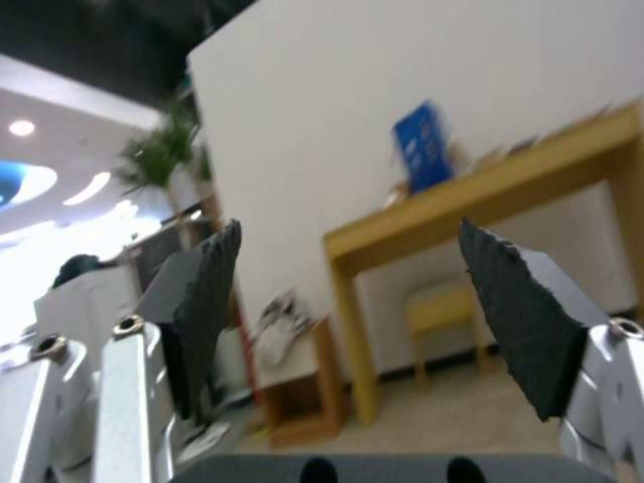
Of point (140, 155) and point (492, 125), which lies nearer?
point (492, 125)

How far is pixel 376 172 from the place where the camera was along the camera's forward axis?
6.702 feet

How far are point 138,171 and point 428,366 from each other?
2.707 meters

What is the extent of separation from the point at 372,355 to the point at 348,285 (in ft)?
1.540

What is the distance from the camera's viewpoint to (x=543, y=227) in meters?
1.834

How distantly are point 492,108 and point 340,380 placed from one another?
146.0 centimetres

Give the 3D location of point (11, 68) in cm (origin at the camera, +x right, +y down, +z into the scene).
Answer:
(-381.7, -157.6, 396.8)

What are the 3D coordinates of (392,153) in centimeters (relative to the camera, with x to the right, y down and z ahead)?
(41.6, -40.6, 200.5)

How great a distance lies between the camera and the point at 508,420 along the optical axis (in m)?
1.303

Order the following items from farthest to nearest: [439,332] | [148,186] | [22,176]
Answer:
1. [22,176]
2. [148,186]
3. [439,332]

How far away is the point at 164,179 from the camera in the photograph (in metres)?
2.978

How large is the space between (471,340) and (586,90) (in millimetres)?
1165

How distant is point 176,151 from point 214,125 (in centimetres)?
68.0

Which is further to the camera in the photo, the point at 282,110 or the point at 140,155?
the point at 140,155

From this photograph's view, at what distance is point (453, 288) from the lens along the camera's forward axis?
5.793ft

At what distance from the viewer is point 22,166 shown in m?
4.563

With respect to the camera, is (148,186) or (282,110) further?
(148,186)

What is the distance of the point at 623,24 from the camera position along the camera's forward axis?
64.24 inches

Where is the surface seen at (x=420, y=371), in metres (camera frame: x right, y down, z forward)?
(0.564, 0.572, 1.903)

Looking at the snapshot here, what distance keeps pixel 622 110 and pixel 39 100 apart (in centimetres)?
578.7

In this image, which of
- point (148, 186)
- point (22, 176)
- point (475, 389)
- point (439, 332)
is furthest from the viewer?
point (22, 176)

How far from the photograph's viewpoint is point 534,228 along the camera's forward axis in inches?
72.86

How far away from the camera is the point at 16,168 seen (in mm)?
4518
